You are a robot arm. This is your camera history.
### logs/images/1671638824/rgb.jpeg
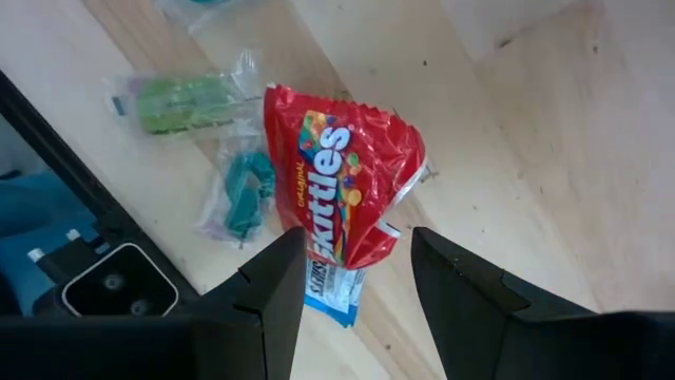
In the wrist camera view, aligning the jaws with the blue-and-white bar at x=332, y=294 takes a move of 0.5 inches to the left and 1.8 inches down.
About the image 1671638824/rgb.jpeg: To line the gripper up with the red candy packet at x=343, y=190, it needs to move 0.3 inches to the left.
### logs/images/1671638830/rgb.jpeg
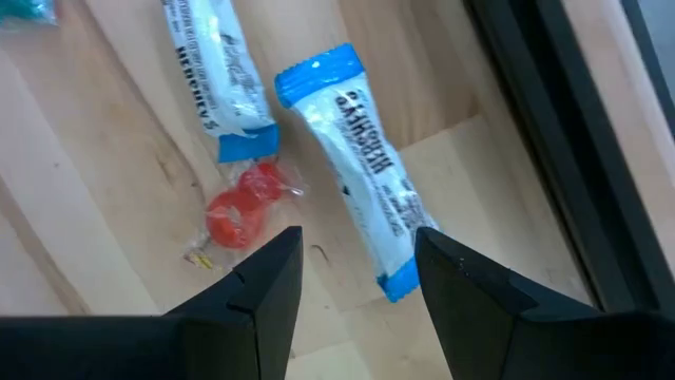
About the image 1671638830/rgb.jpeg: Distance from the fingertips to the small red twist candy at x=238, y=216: 2.6 inches.
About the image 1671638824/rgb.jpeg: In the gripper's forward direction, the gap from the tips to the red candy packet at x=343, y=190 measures 0.7 inches.
